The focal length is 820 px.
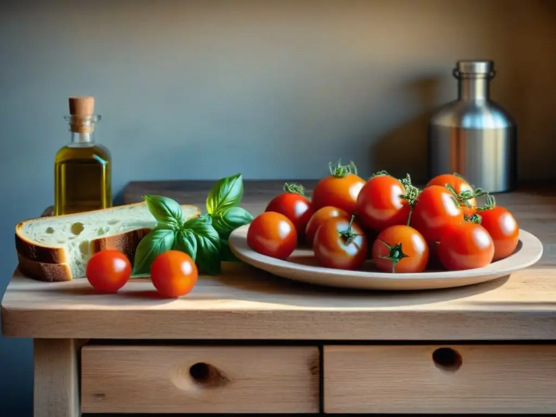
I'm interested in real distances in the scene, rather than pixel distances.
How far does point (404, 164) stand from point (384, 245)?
934mm

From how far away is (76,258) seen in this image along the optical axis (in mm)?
1145

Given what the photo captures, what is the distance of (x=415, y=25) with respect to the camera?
188 cm

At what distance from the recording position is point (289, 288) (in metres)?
1.09

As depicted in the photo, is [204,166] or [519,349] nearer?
[519,349]

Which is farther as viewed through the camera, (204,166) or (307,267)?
(204,166)

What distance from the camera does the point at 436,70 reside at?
6.28 ft

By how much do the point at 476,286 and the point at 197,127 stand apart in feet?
3.31

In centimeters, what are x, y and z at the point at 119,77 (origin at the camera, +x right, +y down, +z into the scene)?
(-37, -30, 191)

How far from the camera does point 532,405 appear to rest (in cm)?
103

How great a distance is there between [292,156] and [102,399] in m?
1.02

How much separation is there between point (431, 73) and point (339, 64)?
0.71 ft

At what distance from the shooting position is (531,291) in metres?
1.05

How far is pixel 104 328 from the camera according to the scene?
1.01 metres

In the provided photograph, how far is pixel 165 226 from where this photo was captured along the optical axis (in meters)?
1.14

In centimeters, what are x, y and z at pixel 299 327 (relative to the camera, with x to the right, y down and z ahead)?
(3, 14, 100)

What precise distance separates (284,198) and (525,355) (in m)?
0.42

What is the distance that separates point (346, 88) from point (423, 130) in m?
0.21

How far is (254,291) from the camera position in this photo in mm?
1072

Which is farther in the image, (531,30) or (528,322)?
(531,30)

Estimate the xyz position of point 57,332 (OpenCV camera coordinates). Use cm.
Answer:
(-27, 15, 100)
